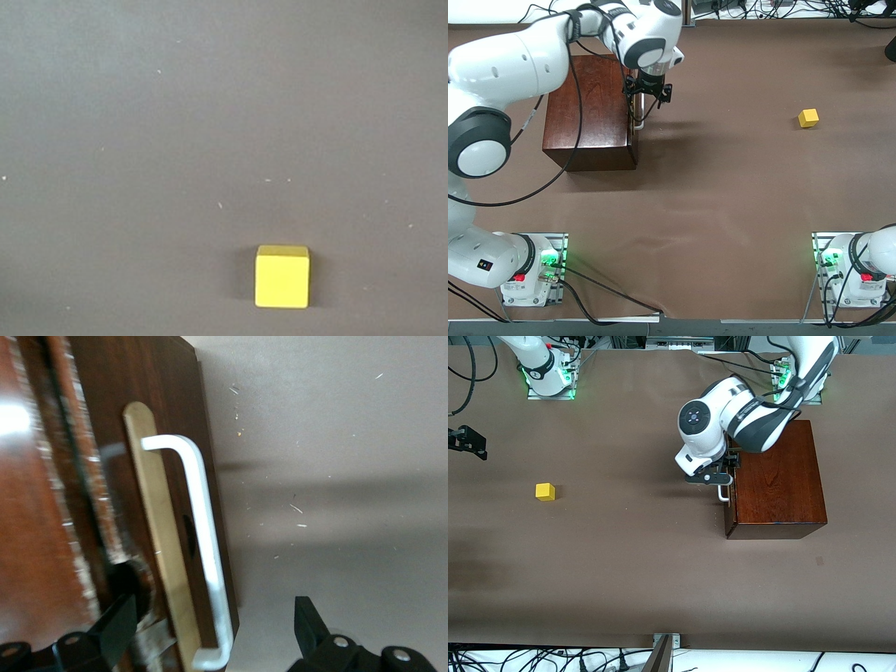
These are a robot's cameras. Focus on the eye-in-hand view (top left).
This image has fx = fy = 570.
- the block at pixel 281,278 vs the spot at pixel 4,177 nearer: block at pixel 281,278
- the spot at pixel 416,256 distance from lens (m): 0.55
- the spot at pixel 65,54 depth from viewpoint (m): 0.59
